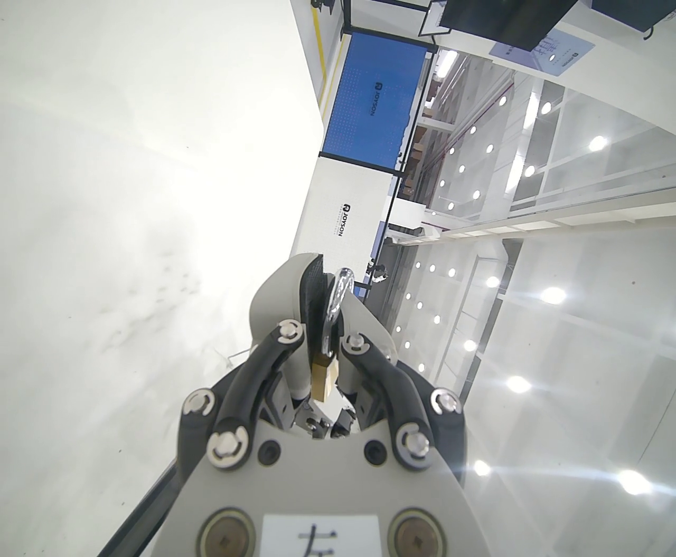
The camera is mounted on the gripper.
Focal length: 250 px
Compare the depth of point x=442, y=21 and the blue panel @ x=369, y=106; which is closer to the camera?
Point x=442, y=21
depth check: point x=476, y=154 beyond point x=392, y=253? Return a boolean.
False
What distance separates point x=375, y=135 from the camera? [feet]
9.8 feet
